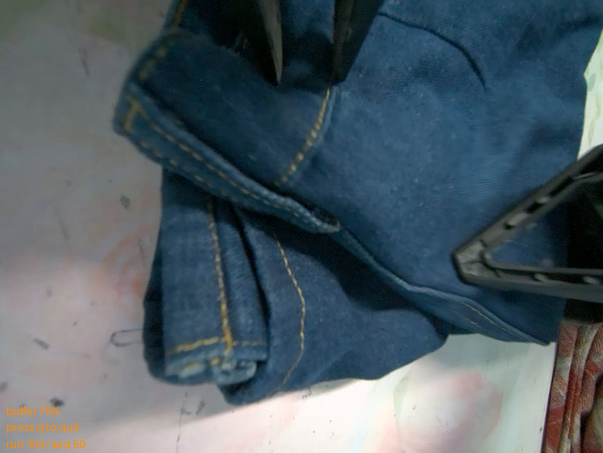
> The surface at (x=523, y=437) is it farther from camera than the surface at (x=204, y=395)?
Yes.
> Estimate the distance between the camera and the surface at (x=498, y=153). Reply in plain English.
From the lens, the surface at (x=498, y=153) is about 5.2 inches away.
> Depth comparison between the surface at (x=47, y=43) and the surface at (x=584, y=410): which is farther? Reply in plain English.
Between the surface at (x=584, y=410) and the surface at (x=47, y=43), the one that lies farther from the camera is the surface at (x=584, y=410).
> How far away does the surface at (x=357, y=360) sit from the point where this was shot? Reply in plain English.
The surface at (x=357, y=360) sits 4.8 inches from the camera.
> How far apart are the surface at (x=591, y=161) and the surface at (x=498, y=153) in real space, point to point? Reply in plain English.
Measured in 3D, the distance from the surface at (x=591, y=161) to the surface at (x=498, y=153) is 1.4 inches.
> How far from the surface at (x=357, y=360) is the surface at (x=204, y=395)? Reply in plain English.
The Euclidean distance from the surface at (x=204, y=395) to the surface at (x=357, y=360) measures 2.7 inches.
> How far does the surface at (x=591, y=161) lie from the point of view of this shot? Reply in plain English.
The depth of the surface at (x=591, y=161) is 4.4 inches.
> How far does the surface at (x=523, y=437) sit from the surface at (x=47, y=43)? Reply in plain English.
The distance from the surface at (x=47, y=43) to the surface at (x=523, y=437) is 18.0 inches.
